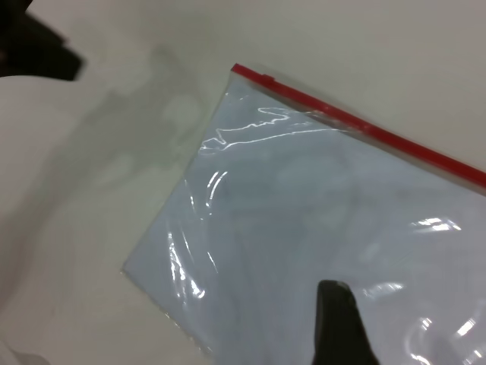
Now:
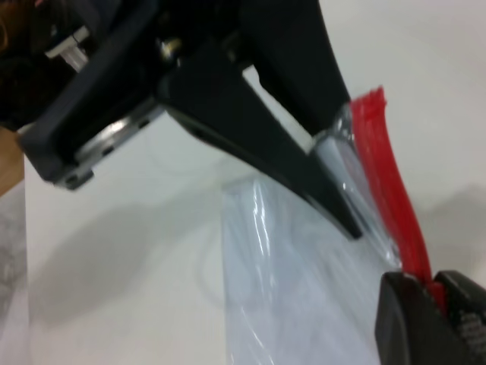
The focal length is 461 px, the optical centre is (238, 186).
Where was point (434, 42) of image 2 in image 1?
out of view
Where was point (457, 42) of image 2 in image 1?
out of view
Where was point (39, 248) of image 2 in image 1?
out of view
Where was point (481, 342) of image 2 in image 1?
on the gripper
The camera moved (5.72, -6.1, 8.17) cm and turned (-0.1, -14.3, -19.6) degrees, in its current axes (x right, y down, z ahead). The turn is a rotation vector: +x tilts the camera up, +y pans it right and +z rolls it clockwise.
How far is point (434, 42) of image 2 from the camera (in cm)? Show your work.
Match in image 1: out of view, so can't triangulate
Depth ≈ 35.3 cm
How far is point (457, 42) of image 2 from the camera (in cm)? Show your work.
Match in image 1: out of view, so can't triangulate
Depth ≈ 34.4 cm
